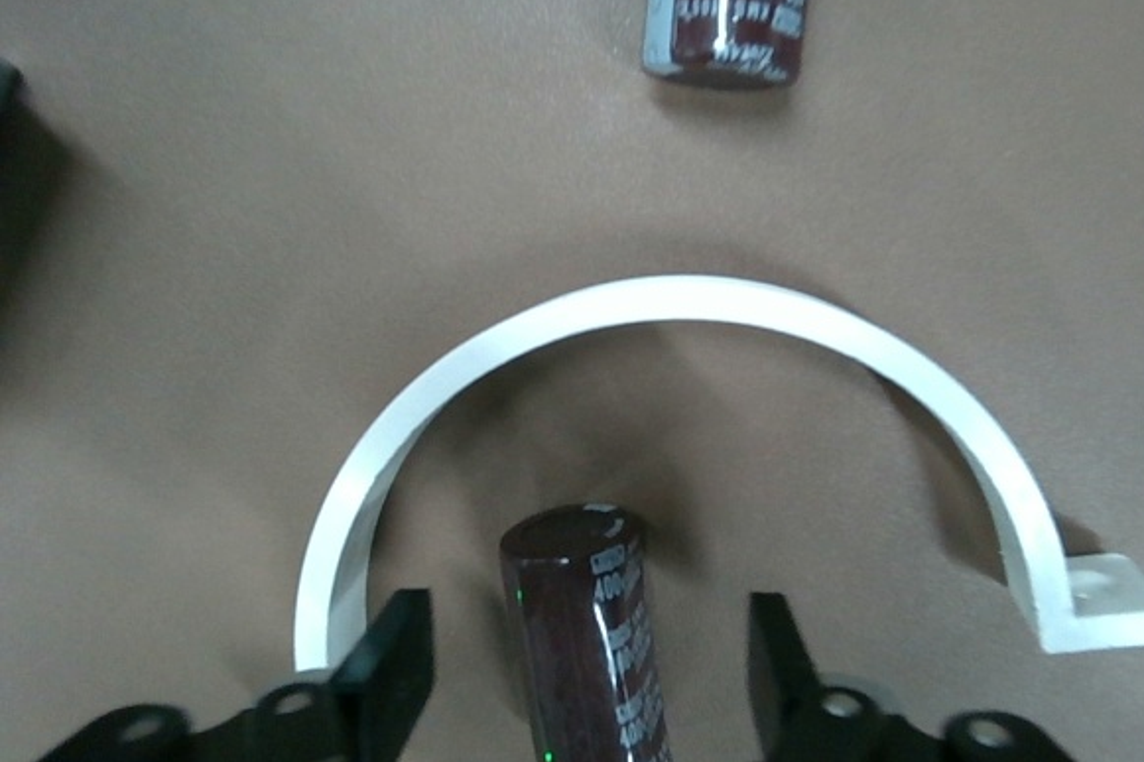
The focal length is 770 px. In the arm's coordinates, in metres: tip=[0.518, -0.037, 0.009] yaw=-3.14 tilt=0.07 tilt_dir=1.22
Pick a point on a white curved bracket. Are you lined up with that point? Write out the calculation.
White curved bracket: pixel (1091, 601)
Spot straight below the gripper: (588, 651)
Offset right in the picture ≈ 0.105 m
Offset up in the picture ≈ 0.013 m
Picture right, in the arm's axes = (cos(yaw), sin(yaw)) = (cos(-3.14), sin(-3.14)) = (-1.000, -0.002)
Picture up, in the arm's axes = (-sin(yaw), cos(yaw)) = (0.002, -1.000)
Move = offset right × picture right + offset up × picture up = 0.105 × (-1.000, -0.002) + 0.013 × (0.002, -1.000) = (-0.105, -0.013) m
Goal = tip + move = (0.518, -0.037) + (-0.105, -0.013) = (0.413, -0.050) m
Length of the move = √((-0.105)² + (-0.013)²) = 0.106 m
Lined up (within 0.02 m)? 0.106 ≥ 0.02, so no
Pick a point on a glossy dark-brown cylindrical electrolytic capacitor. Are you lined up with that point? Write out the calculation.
Glossy dark-brown cylindrical electrolytic capacitor: pixel (572, 560)
Spot straight below the gripper: (588, 651)
Offset right in the picture ≈ -0.001 m
Offset up in the picture ≈ 0.025 m
Picture right, in the arm's axes = (cos(yaw), sin(yaw)) = (cos(-3.14), sin(-3.14)) = (-1.000, -0.002)
Picture up, in the arm's axes = (-sin(yaw), cos(yaw)) = (0.002, -1.000)
Move = offset right × picture right + offset up × picture up = -0.001 × (-1.000, -0.002) + 0.025 × (0.002, -1.000) = (0.001, -0.025) m
Goal = tip + move = (0.518, -0.037) + (0.001, -0.025) = (0.519, -0.062) m
Length of the move = √(0.001² + (-0.025)²) = 0.025 m
Lined up (within 0.02 m)? 0.025 ≥ 0.02, so no
